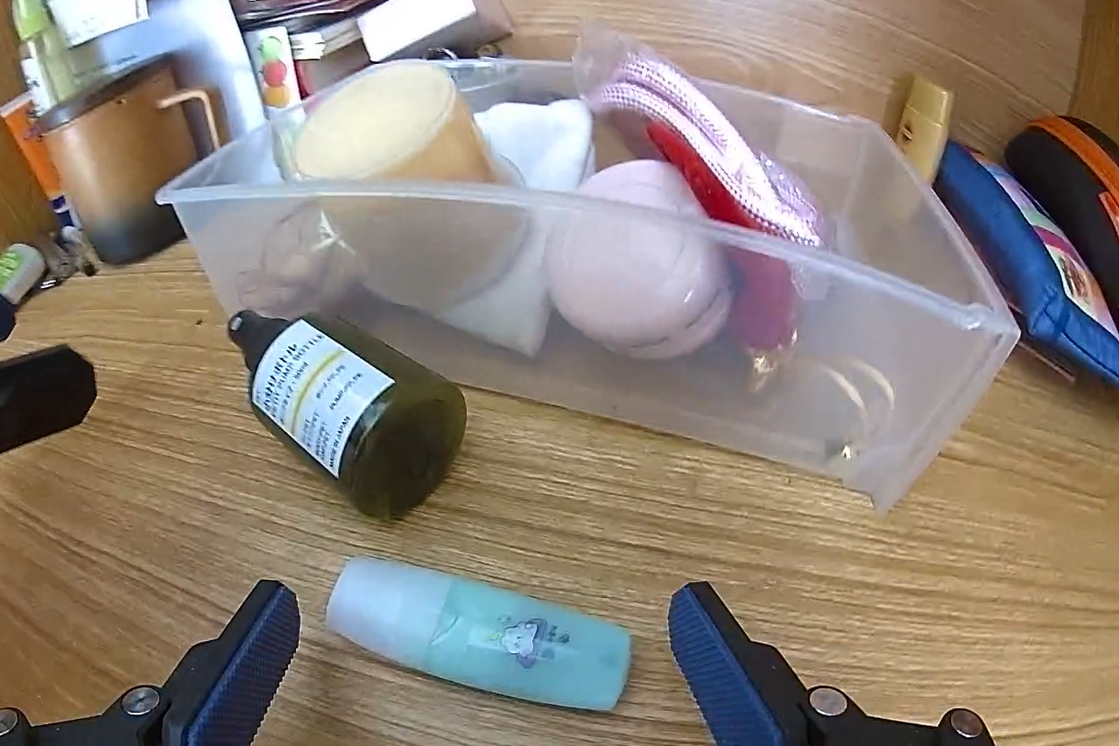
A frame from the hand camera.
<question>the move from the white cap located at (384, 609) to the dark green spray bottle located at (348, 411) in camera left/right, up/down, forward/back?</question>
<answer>0.9 centimeters to the left / 4.6 centimeters up / 0.5 centimeters forward.</answer>
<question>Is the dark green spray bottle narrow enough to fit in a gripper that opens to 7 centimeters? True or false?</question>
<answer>True.</answer>
